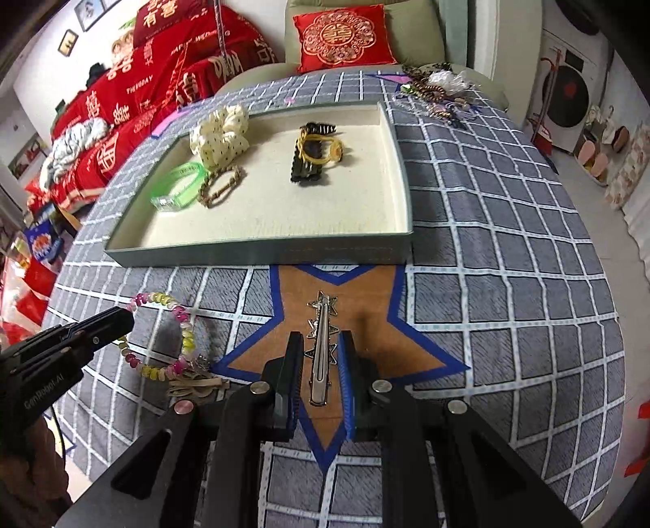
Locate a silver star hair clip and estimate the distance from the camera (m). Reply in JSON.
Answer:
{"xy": [322, 337], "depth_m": 0.121}

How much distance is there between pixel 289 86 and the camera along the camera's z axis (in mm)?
387

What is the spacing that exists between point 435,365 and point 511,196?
18.9cm

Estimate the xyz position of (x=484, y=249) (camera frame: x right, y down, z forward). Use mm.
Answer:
(129, -22, 163)

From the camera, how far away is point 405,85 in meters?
0.297

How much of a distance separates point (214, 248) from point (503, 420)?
22.9cm

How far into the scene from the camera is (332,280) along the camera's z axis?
0.561ft

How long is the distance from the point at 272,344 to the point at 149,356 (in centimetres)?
11.1

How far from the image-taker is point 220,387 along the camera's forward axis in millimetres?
147

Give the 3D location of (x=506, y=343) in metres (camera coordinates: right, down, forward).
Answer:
(0.126, 0.044, 0.128)

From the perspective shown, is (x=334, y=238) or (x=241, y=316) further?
(x=241, y=316)

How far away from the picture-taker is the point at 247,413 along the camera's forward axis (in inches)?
2.57

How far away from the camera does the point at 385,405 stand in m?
0.071

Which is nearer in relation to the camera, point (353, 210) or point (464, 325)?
point (464, 325)

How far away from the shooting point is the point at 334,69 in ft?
2.352

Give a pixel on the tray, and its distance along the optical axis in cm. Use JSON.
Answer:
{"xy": [260, 252], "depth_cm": 16.8}

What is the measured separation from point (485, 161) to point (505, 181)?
36 mm

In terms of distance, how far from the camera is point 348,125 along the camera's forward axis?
266 mm

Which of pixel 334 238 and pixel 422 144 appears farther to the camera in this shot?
pixel 422 144
